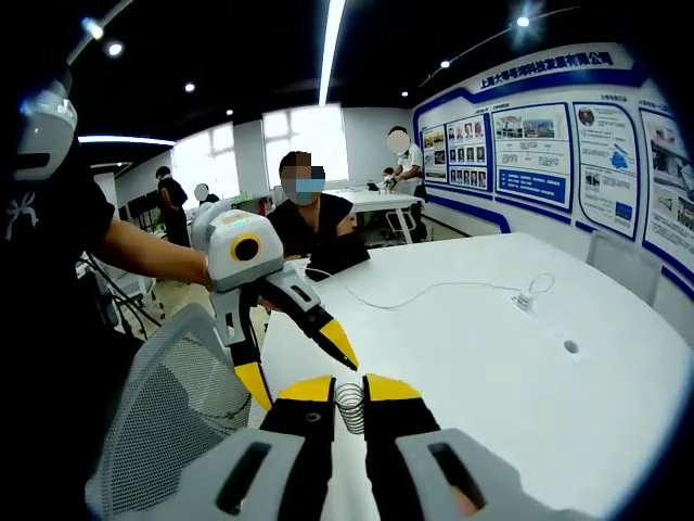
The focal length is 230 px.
Input: Camera distance of point x=453, y=98?
1: 461 cm 2: 257 cm
Output: 2
Input: Between point x=442, y=211 and point x=467, y=172, which is nearer the lens?
1: point x=467, y=172 2: point x=442, y=211
Output: 1
Input: How far from the camera would you say point x=495, y=147 is?
1: 215 cm 2: 328 cm
Output: 1
Input: I'm wondering how far point x=495, y=147 is from point x=467, y=172.
1: 76 cm 2: 53 cm
Output: 1
